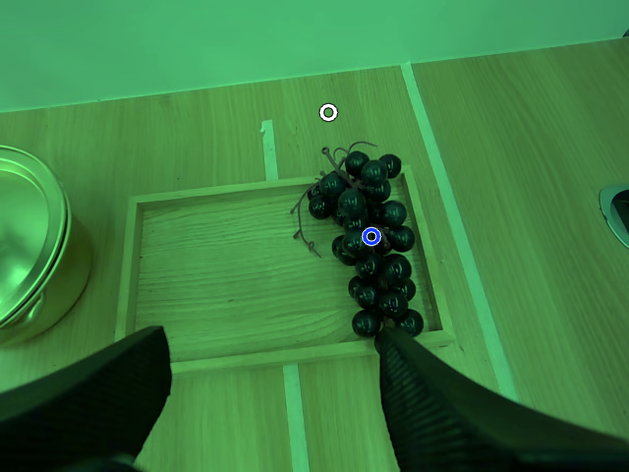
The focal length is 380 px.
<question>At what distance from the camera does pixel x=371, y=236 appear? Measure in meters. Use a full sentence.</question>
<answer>The estimated depth of pixel x=371, y=236 from the camera is 0.300 meters.</answer>
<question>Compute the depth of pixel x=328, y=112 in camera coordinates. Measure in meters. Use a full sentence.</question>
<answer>From the viewpoint of this photo, pixel x=328, y=112 is 0.409 meters away.</answer>
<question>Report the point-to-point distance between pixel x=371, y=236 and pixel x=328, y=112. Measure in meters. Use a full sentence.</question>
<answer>The Euclidean distance from pixel x=371, y=236 to pixel x=328, y=112 measures 0.175 meters.</answer>
